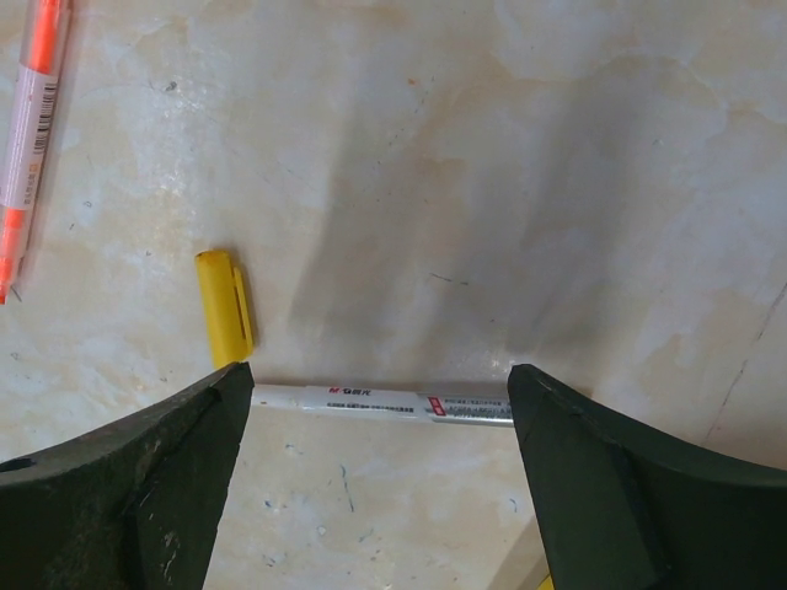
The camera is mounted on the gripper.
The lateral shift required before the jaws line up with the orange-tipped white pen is 108 millimeters to the left.
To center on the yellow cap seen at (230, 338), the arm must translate left.
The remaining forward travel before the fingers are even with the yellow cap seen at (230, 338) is 17 millimeters.
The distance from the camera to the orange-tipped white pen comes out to 146 millimeters.
